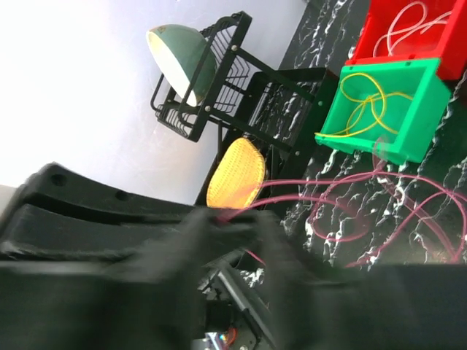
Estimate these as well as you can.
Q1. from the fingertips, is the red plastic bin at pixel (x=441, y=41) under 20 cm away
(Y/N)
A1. N

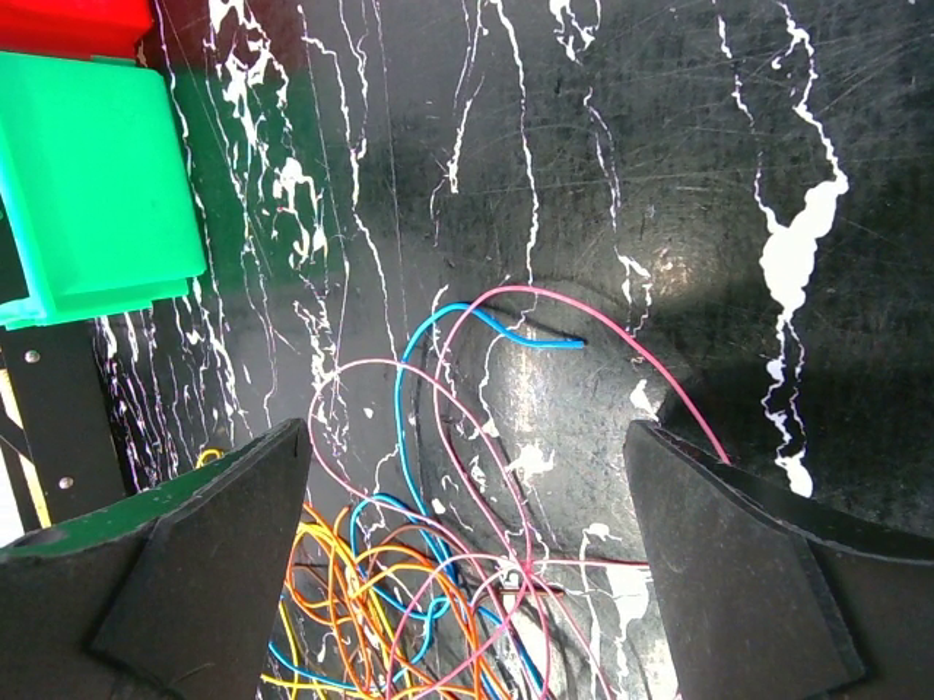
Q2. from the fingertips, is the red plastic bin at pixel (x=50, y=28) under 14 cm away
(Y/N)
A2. N

